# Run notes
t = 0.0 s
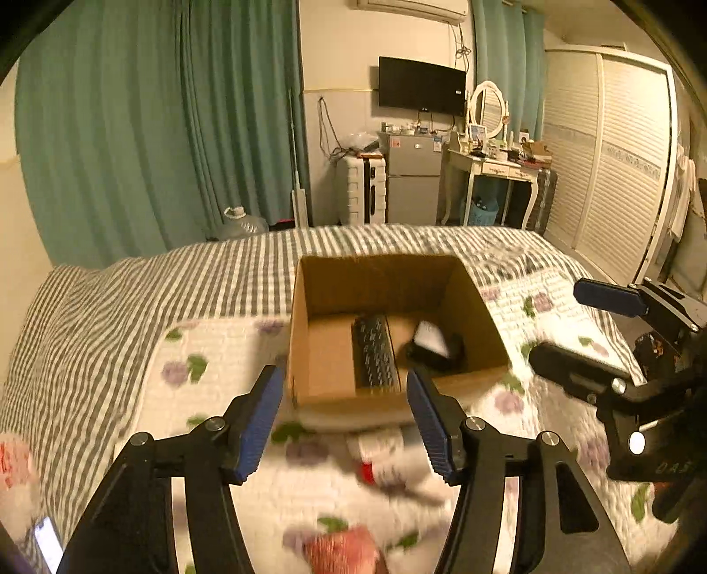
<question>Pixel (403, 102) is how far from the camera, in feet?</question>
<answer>Approx. 5.3 feet.</answer>
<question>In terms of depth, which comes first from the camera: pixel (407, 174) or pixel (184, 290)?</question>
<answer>Pixel (184, 290).</answer>
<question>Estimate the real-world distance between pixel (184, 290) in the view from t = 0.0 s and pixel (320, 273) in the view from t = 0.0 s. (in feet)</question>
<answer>Approx. 0.9 feet.</answer>
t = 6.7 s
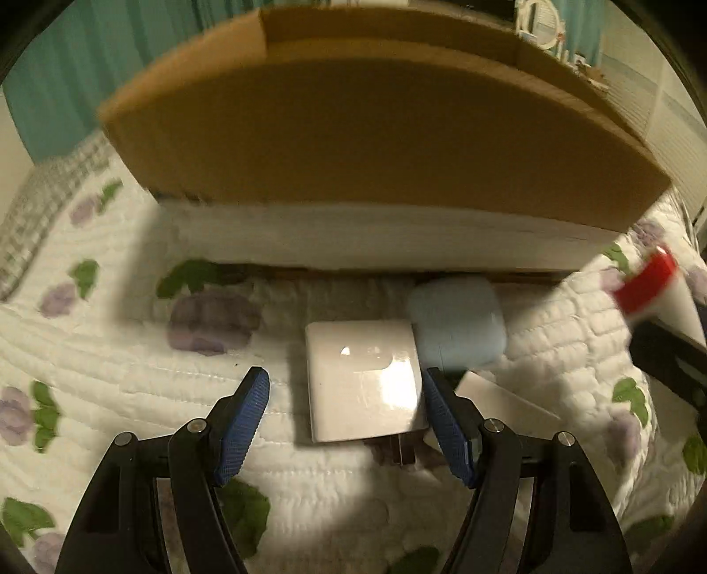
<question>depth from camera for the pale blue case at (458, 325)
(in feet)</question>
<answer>Approx. 0.4 feet.</answer>
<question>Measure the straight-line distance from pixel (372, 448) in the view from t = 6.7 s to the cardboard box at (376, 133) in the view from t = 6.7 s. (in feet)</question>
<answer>Approx. 0.4 feet.</answer>
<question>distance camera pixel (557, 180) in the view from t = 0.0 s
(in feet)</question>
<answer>Approx. 5.5 feet.</answer>
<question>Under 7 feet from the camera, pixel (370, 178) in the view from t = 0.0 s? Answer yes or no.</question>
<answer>Yes.</answer>
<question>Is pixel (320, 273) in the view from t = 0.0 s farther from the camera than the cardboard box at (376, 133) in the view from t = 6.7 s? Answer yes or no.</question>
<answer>Yes.</answer>
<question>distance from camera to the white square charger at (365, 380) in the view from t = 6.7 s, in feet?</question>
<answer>Approx. 0.3 feet.</answer>
